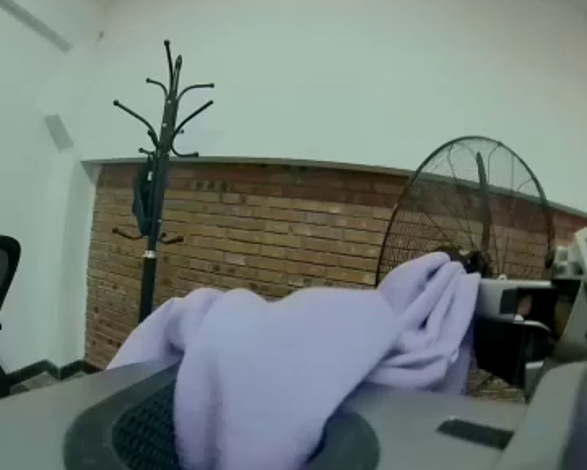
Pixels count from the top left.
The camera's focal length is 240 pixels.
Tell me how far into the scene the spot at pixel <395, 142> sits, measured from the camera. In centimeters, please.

approx. 103.8 cm

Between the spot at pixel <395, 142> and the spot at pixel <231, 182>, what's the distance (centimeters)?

approx. 75.7 cm

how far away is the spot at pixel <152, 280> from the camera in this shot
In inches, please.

approx. 28.9 in

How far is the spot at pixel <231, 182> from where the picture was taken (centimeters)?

approx. 116.2 cm

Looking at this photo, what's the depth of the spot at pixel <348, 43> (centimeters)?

approx. 105.6 cm

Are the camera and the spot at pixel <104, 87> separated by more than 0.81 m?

yes

